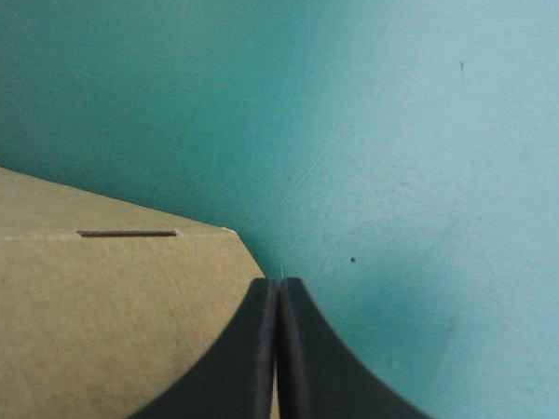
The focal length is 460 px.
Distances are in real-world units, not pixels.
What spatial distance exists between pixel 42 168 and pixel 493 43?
30.4cm

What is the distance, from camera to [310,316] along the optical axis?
0.323ft

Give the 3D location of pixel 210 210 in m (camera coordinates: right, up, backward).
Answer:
(-0.044, -0.001, -0.293)

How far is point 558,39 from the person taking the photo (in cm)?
25.8

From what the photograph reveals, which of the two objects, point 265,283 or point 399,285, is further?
point 399,285

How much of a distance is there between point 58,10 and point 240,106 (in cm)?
16.9

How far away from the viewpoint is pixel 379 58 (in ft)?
0.921

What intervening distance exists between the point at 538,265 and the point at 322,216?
0.116 metres

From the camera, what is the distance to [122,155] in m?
0.312

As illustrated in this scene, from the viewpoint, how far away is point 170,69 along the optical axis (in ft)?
1.026

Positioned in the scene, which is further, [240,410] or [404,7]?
[404,7]

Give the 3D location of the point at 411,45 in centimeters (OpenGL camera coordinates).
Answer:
(8.0, 10.0, -27.7)

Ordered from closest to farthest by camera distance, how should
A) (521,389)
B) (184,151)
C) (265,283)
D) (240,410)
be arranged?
(240,410)
(265,283)
(521,389)
(184,151)

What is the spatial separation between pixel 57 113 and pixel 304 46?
0.182 meters

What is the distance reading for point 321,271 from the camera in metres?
0.272

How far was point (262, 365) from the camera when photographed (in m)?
0.080

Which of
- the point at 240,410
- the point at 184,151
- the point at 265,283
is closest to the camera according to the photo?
the point at 240,410

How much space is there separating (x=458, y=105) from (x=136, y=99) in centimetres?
20.9

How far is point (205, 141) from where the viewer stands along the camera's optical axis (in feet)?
0.984

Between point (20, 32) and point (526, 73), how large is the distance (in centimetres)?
35.1

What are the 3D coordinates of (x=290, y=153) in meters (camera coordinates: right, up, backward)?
(0.007, 0.035, -0.286)

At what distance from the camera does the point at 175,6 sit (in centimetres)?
31.7

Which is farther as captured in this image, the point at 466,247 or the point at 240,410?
the point at 466,247
